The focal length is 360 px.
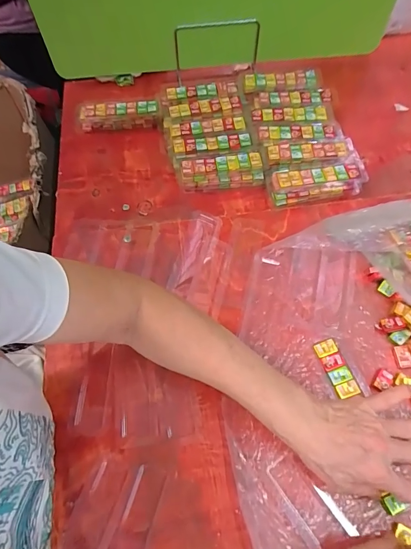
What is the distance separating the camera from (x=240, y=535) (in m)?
0.36

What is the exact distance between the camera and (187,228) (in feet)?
1.78

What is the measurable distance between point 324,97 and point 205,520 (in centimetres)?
63.1

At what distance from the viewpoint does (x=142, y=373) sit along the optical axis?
0.44 m

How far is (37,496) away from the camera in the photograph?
0.31m

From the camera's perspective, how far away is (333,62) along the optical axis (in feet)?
2.35

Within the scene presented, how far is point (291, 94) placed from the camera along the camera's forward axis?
625mm

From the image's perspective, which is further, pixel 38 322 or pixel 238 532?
pixel 238 532

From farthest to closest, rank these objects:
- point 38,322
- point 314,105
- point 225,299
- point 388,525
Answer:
point 314,105
point 225,299
point 388,525
point 38,322

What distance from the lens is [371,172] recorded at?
1.919 feet

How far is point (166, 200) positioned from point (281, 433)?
0.37 metres

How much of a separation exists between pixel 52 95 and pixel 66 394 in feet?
3.73

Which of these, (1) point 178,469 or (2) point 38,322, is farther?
(1) point 178,469

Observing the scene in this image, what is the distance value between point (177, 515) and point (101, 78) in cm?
72.4

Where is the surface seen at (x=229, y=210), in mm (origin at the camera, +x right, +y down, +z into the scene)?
(37, -96, 550)

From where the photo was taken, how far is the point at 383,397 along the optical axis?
0.37 metres

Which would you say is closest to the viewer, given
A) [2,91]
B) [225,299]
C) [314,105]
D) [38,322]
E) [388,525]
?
[38,322]

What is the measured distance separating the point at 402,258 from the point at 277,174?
0.21m

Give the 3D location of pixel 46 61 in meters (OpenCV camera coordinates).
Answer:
(-0.482, -0.645, 1.102)

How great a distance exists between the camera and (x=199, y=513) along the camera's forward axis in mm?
372

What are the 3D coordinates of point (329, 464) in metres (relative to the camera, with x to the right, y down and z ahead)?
(0.116, 0.177, 0.339)

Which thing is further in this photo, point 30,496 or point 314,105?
point 314,105

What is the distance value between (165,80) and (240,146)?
0.23 metres
